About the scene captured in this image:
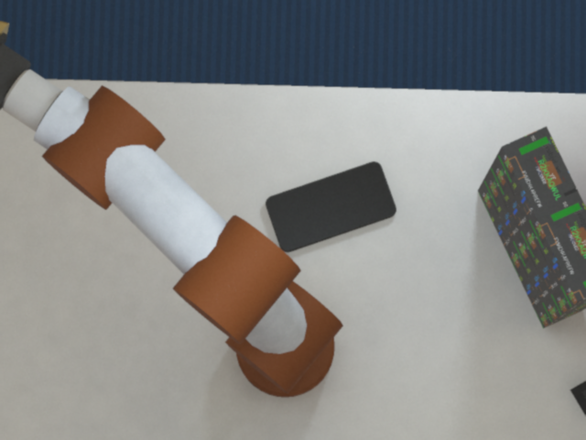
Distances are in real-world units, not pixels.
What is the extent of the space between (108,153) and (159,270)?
379 mm

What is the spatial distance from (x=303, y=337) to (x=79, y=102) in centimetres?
37.4

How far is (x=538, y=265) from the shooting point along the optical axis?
7.459ft

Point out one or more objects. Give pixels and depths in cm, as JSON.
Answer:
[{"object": "phone", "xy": [330, 206], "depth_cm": 245.6}]

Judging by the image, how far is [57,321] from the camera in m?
2.442

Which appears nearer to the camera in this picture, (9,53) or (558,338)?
(9,53)

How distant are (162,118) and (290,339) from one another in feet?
1.443

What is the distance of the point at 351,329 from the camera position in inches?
96.05

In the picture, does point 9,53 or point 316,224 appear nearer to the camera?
point 9,53

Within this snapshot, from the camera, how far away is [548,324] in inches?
94.67

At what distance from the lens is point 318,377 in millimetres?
2395

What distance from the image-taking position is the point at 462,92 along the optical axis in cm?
248.8

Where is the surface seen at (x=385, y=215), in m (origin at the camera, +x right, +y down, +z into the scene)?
(0.120, -0.005, 2.454)

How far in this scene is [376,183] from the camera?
96.88 inches

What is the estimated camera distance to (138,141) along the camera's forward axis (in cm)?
211.2

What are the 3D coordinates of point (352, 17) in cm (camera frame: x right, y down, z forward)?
(10.0, -34.1, 322.6)

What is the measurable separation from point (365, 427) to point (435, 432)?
8.8 cm
